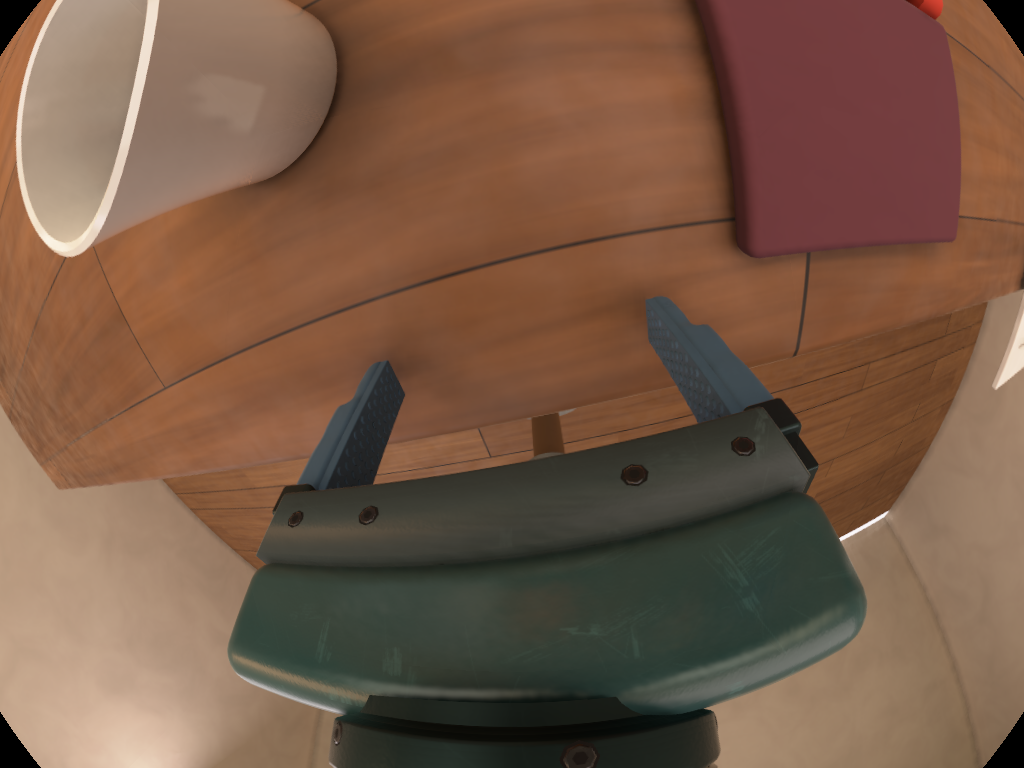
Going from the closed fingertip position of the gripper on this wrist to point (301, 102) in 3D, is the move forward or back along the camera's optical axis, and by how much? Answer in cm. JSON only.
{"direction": "back", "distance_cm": 7.1}

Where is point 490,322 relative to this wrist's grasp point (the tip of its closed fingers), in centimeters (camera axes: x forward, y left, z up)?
(0.8, 1.2, 1.2)

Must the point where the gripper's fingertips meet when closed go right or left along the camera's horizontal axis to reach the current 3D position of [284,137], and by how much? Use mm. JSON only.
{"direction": "left", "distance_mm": 79}

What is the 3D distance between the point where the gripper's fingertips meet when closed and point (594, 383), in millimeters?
49

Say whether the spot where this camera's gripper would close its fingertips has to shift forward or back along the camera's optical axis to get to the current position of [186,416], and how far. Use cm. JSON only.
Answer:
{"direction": "forward", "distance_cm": 4.3}

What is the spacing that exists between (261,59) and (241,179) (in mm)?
48

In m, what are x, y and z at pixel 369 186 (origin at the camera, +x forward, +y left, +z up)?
(0.124, 0.057, 0.079)

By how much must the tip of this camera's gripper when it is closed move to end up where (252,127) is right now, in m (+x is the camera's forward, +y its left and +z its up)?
(-0.085, 0.076, 0.058)

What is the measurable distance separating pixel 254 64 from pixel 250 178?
5.2cm

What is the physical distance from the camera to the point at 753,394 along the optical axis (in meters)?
0.080

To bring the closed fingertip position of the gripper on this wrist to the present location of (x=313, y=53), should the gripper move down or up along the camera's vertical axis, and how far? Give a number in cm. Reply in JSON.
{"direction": "up", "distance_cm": 9.4}

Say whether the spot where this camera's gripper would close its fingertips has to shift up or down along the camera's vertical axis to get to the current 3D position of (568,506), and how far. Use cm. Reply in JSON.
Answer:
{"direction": "down", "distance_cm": 3.5}

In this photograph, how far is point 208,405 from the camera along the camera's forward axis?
188 millimetres

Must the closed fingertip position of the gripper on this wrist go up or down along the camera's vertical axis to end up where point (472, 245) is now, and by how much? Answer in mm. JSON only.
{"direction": "up", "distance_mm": 41}

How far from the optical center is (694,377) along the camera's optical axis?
101mm

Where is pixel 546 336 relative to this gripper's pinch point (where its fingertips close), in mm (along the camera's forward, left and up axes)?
(12, -13, 7)

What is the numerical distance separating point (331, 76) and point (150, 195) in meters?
0.082

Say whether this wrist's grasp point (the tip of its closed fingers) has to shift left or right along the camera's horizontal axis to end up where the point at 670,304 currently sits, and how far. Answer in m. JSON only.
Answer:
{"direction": "right", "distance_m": 0.058}

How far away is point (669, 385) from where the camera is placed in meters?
0.181

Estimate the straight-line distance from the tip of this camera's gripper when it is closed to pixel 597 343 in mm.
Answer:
40
